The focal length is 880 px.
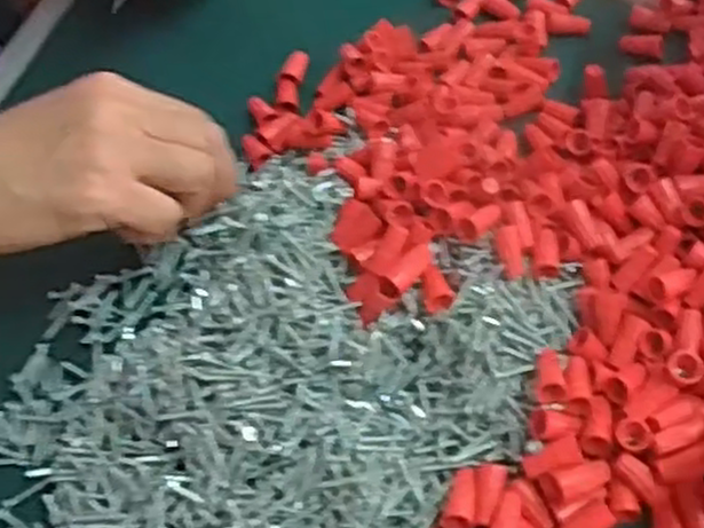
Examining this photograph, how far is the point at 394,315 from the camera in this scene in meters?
0.378

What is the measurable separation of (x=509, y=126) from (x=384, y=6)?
181 mm

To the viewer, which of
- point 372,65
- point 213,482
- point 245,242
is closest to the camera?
point 213,482

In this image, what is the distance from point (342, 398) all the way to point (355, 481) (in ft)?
0.134

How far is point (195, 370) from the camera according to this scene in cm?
38.2

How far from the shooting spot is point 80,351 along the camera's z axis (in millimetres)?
437

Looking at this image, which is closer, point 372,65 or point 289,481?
point 289,481

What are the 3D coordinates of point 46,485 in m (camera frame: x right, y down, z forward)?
(-0.123, 0.089, 0.399)

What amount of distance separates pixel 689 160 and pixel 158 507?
0.263 m

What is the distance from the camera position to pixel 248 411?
0.378 metres

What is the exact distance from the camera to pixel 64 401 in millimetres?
421

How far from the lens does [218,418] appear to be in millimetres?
376

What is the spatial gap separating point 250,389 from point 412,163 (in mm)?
124

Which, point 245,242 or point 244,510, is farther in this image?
point 245,242

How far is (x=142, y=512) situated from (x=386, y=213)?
0.507 feet

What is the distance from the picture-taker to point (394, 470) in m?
0.348

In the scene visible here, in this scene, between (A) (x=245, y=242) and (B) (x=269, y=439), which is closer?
(B) (x=269, y=439)

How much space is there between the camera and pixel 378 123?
0.439m

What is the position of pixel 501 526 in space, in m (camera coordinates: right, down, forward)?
(0.056, 0.096, 0.327)

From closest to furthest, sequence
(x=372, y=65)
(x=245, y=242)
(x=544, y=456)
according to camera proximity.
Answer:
(x=544, y=456)
(x=245, y=242)
(x=372, y=65)

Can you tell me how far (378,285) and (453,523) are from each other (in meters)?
0.101

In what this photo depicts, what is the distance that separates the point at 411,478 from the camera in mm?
350

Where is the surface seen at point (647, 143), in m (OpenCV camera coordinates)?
(0.135, -0.055, 0.384)
